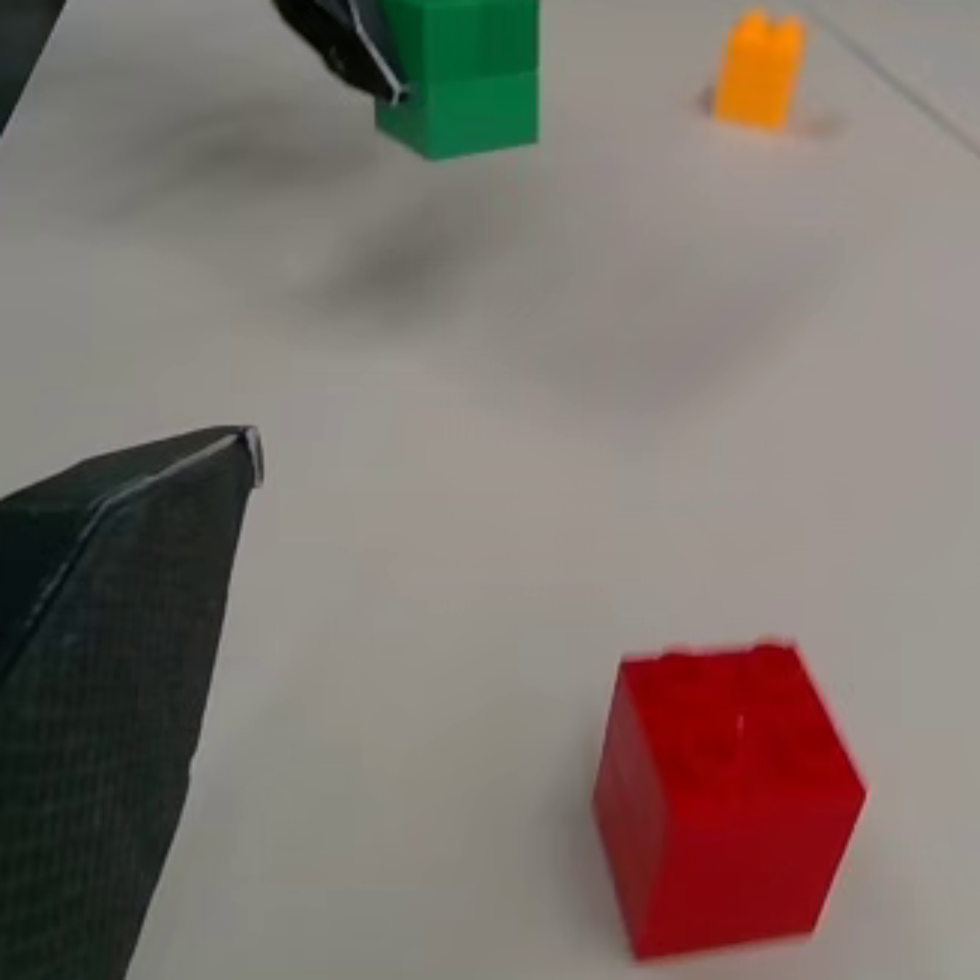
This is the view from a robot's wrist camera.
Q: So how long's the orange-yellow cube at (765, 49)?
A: Approximately 4.5 centimeters.
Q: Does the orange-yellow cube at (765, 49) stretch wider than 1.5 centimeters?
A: yes
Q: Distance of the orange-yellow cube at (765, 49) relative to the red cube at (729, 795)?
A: Just about 37.2 centimeters.
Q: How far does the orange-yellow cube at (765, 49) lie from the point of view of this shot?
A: Approximately 48.2 centimeters.
